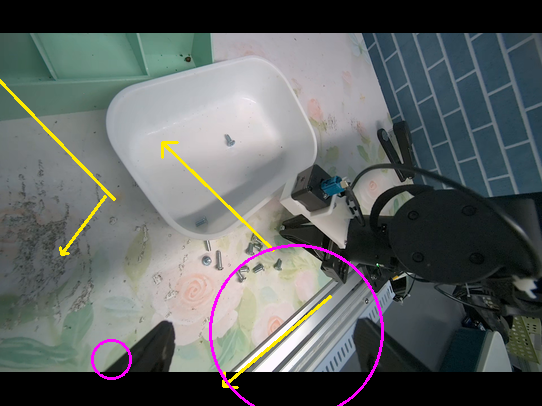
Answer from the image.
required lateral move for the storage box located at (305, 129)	right
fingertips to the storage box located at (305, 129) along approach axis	24.8 centimeters
